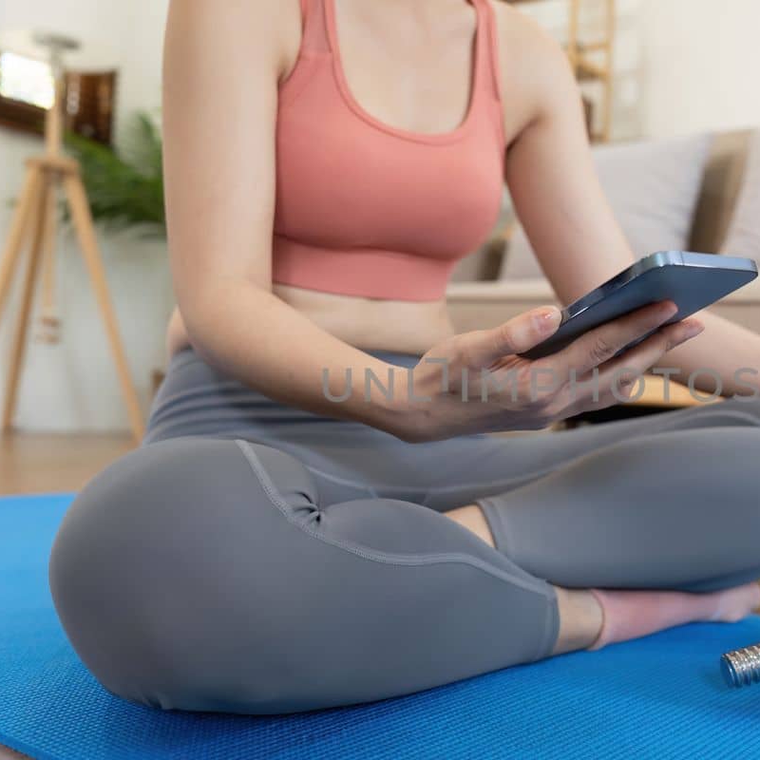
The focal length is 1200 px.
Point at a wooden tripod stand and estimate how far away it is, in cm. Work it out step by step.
Pixel: (40, 237)
Edge pixels: (9, 429), (61, 76)
Apparent span = √((61 − 9)² + (429 − 76)²) = 357 px
Actual span ≈ 74.8 cm
Distance from the camera = focal length × actual span ÷ apparent span = 1200 × 74.8 ÷ 357 = 251.4 cm
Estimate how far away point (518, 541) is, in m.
0.818
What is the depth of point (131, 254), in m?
3.050
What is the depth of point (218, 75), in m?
0.857
